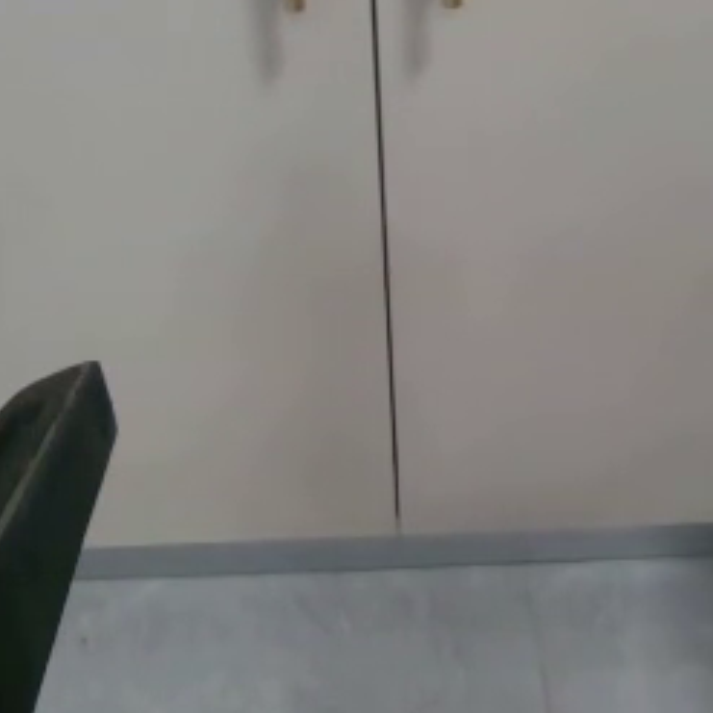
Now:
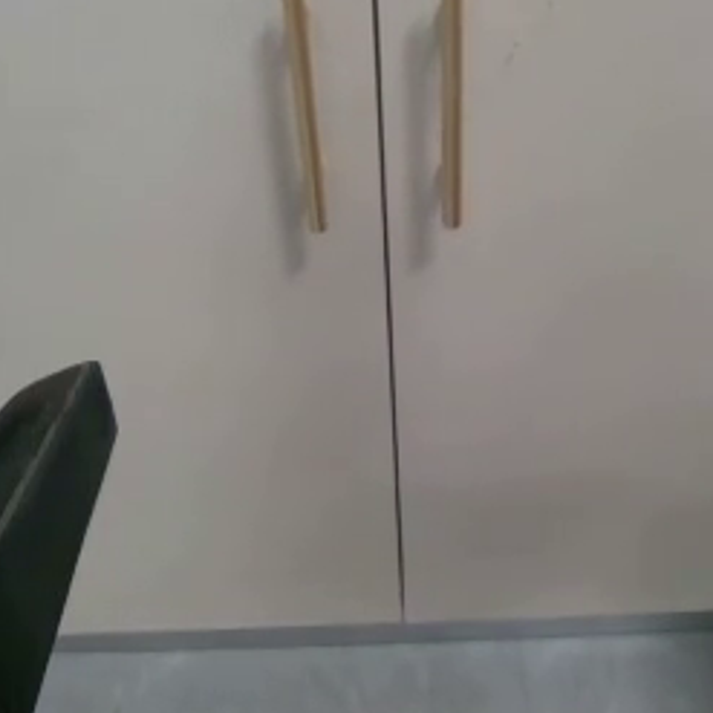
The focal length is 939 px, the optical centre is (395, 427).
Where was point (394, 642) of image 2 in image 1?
[389, 568]
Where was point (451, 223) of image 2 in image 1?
[452, 5]
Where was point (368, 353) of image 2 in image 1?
[356, 187]
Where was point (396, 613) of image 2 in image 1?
[392, 527]
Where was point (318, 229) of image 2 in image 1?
[296, 9]
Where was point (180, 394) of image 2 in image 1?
[142, 240]
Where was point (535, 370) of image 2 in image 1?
[548, 212]
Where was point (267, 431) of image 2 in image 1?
[242, 290]
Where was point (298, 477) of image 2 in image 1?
[279, 350]
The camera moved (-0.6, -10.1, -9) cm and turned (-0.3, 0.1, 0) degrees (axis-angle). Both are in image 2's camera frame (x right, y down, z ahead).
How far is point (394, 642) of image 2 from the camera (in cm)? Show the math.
Match in image 1: (389, 568)
Lens distortion: small
Without the rotation = (389, 568) rotated by (0.3, -0.1, 0) degrees = (387, 563)
Parallax in y = 563 − 642 = -79 px
Pixels from centre = 563 − 427 = 136 px
Depth = (focal length × move down − pixels from centre × move ahead) ÷ parallax = (939 × (-10.1) − 136 × (-9)) ÷ (-79) = (-9483.9 − (-1224)) ÷ (-79) = -8259.9 ÷ (-79) = 104.6 cm
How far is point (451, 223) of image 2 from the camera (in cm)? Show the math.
Match in image 1: (452, 5)
Lens distortion: small
Without the rotation = (452, 5) rotated by (0.3, -0.1, 0) degrees = (450, -1)
Parallax in y = -1 − 223 = -224 px
Pixels from centre = -1 − 427 = -428 px
Depth = (focal length × move down − pixels from centre × move ahead) ÷ parallax = (939 × (-10.1) − (-428) × (-9)) ÷ (-224) = (-9483.9 − 3852) ÷ (-224) = -13335.9 ÷ (-224) = 59.5 cm
